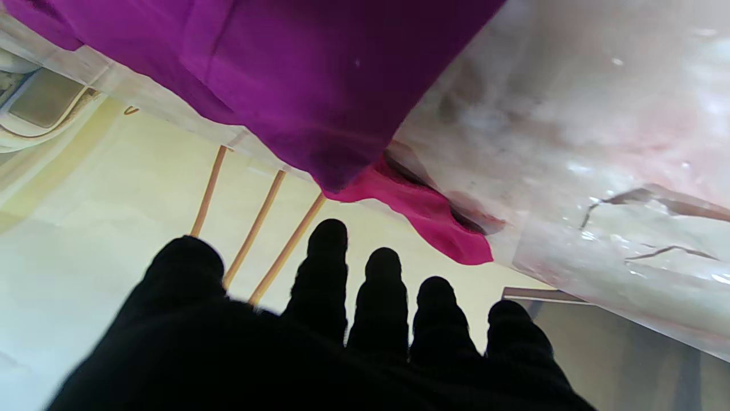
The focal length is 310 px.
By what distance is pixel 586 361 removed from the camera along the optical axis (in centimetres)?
30.5

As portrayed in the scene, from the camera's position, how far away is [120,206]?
0.423m

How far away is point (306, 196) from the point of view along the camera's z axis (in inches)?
16.72

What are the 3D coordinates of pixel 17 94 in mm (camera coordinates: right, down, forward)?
(-521, -158, 452)

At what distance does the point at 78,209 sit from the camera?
1.356ft

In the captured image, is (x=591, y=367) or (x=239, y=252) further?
(x=239, y=252)

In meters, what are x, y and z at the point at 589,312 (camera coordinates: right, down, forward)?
(0.228, 0.114, 0.318)

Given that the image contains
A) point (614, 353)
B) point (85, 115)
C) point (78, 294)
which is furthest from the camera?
point (85, 115)

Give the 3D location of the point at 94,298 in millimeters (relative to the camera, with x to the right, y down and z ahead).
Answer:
(-334, 118, 376)

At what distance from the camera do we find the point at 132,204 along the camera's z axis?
0.425 metres

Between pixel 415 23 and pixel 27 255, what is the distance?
1.768ft

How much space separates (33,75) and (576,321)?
811 millimetres

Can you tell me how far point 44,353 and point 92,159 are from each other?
25.5 centimetres

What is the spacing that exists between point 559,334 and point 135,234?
0.520 m

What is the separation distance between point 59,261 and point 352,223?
0.370 m

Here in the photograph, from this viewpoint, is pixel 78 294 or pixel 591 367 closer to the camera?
pixel 591 367

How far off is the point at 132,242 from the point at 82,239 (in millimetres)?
61

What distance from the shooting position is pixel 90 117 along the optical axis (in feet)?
1.541

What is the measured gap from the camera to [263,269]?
0.395 m

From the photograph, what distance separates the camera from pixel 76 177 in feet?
1.415

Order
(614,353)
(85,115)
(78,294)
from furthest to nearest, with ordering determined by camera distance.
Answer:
(85,115)
(78,294)
(614,353)

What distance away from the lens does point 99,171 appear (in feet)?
1.439

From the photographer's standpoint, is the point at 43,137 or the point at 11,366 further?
the point at 43,137
